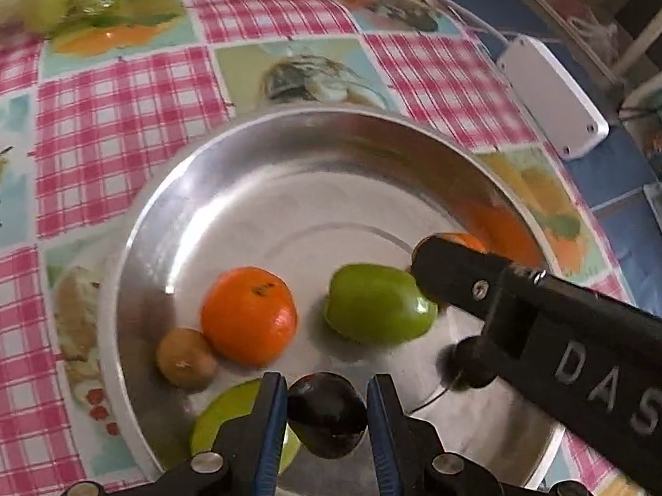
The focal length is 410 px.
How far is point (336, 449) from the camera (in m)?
0.12
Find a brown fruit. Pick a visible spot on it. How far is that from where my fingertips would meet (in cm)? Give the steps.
Where the fingertips would meet: at (321, 382), depth ~ 13.1 cm
Brown fruit: at (186, 358), depth ~ 16.0 cm
Forward = object depth - fingertip depth = 16.0 - 13.1 = 2.9 cm
Right of the fingertips ~ -5.5 cm
Down from the fingertips ~ -0.1 cm
Straight-line distance = sqrt(forward**2 + right**2 + down**2) = sqrt(2.9**2 + (-5.5)**2 + (-0.1)**2) = 6.2 cm
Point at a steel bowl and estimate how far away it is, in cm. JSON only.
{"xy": [154, 233], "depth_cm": 17.4}
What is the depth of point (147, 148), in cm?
21.5
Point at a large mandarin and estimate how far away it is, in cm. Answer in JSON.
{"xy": [248, 315], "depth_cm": 16.0}
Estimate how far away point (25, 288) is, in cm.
17.0
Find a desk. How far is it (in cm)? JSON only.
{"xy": [113, 125], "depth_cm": 21.5}
